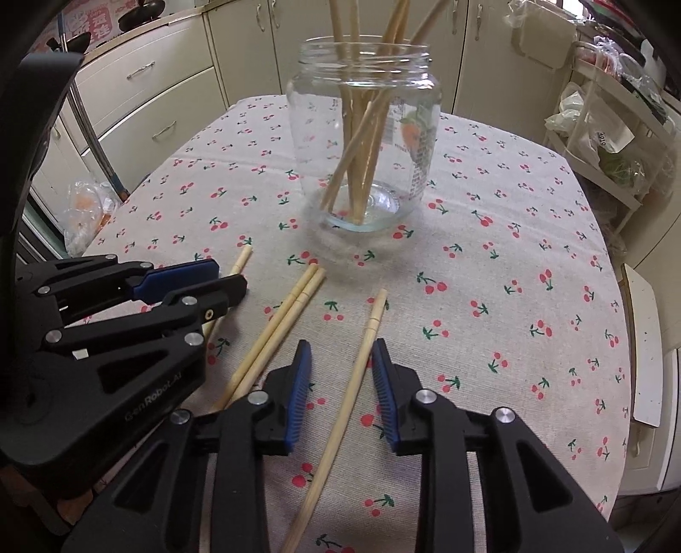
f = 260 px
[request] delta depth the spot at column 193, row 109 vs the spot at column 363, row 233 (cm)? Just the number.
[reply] 72.3
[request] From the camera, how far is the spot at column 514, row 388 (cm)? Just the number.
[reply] 11.1
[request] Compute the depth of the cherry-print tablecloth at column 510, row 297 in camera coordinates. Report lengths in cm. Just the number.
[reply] 14.1
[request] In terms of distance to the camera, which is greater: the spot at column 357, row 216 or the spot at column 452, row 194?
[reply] spot at column 452, row 194
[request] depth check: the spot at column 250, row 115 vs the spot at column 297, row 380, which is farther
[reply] spot at column 250, row 115
